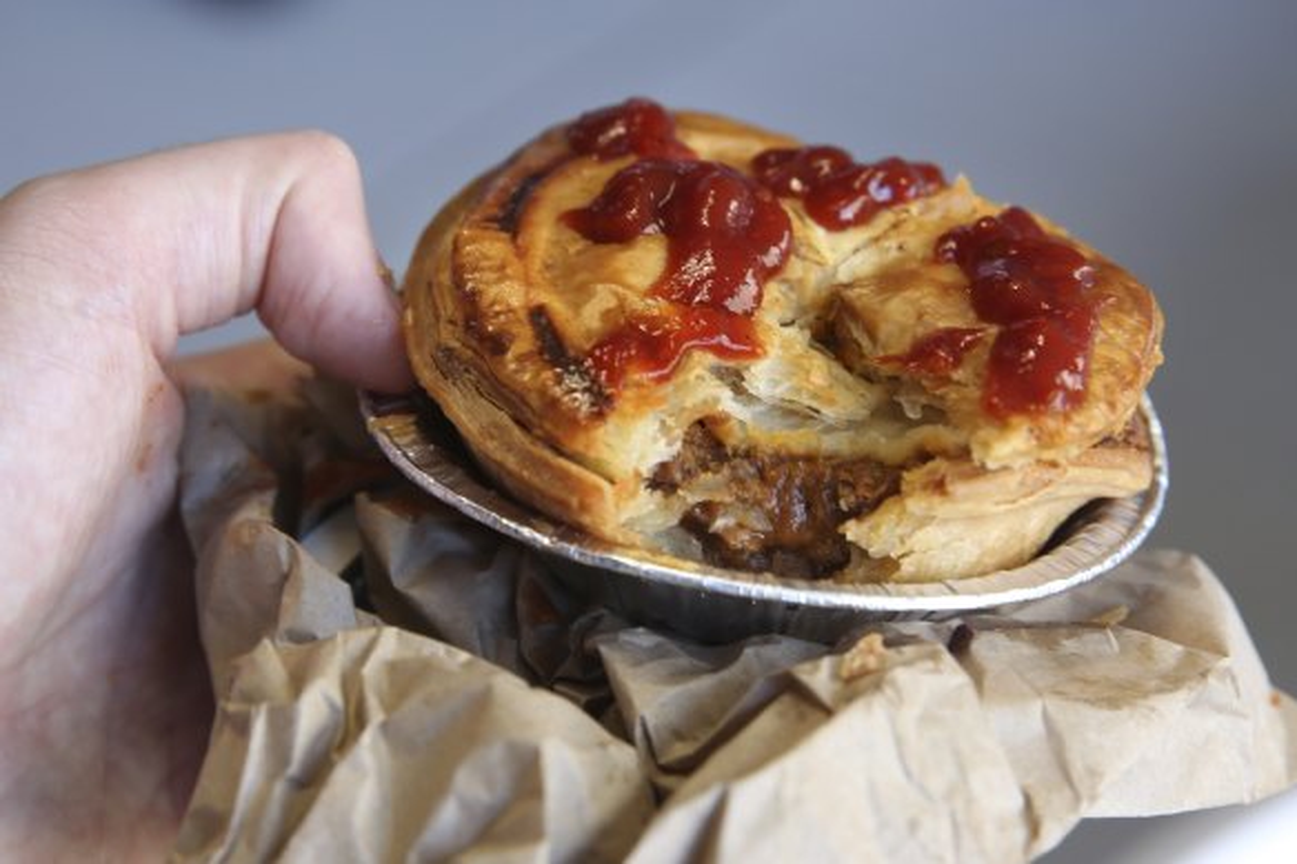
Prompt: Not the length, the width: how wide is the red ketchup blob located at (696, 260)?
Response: 3.2 centimeters

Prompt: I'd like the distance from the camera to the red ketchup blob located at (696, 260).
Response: 30.2 centimeters

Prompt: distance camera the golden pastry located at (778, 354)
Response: 29.9 centimeters

